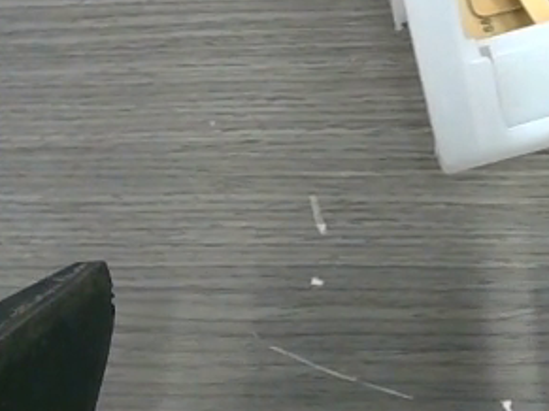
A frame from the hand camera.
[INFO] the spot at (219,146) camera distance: 9 in
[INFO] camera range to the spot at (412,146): 8 in
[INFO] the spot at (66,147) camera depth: 9 in
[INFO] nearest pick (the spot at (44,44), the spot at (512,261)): The spot at (512,261)
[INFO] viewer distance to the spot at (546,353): 7 in
